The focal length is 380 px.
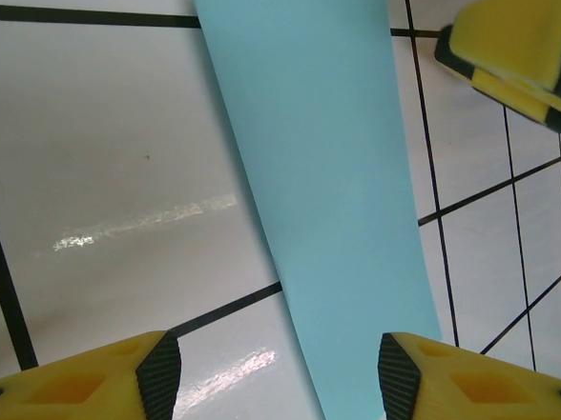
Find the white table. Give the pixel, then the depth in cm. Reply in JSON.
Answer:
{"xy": [94, 124], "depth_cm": 10.9}

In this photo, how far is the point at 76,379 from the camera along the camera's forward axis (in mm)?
70

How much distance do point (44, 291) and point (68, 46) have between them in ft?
0.227

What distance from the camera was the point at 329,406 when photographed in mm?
164

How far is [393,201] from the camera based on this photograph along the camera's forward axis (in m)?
0.191

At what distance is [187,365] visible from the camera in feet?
0.411

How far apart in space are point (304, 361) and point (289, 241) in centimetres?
5.1

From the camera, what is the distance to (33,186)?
0.327ft

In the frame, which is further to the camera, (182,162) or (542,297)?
(542,297)

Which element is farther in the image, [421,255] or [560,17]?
[421,255]

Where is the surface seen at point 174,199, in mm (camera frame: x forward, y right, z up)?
(123, -35, 3)

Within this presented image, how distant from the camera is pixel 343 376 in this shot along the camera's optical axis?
0.555ft

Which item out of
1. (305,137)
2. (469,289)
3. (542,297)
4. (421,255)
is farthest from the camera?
(542,297)

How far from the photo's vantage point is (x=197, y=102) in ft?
0.422

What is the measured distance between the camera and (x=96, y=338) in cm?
10.9

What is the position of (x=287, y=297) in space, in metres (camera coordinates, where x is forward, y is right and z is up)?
(0.151, 0.003, -0.035)

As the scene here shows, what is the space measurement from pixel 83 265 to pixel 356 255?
0.114 meters

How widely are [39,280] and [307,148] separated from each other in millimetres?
106
